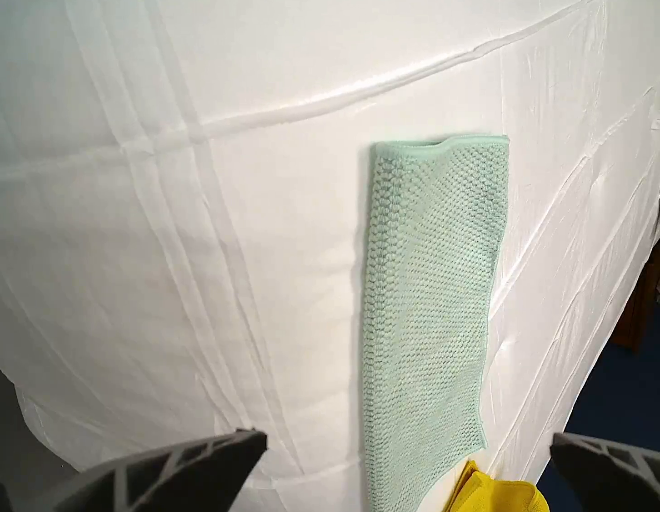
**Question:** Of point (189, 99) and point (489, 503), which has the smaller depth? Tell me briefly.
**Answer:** Of point (189, 99) and point (489, 503), nearest the camera position is point (189, 99).

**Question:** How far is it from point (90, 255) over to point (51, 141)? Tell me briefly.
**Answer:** The distance of point (90, 255) from point (51, 141) is about 0.050 metres.

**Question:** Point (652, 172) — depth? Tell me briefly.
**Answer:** In this image, the depth of point (652, 172) is roughly 1.057 metres.

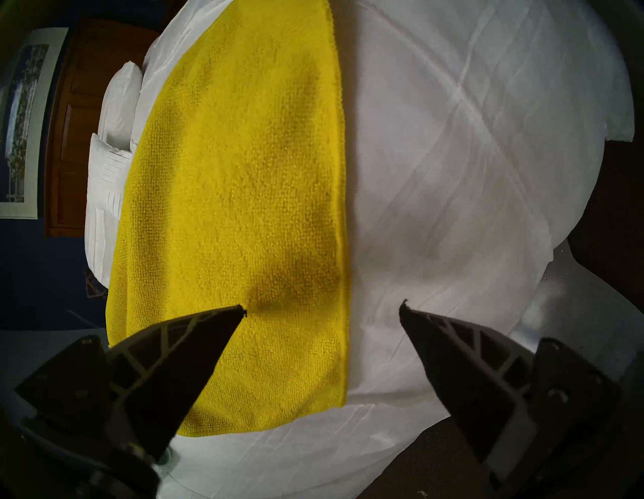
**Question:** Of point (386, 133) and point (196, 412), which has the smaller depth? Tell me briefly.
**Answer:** Of point (386, 133) and point (196, 412), nearest the camera position is point (386, 133).

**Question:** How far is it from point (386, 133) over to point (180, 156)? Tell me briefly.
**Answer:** The distance of point (386, 133) from point (180, 156) is about 0.105 metres.

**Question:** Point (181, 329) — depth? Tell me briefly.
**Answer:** In this image, the depth of point (181, 329) is roughly 0.079 metres.

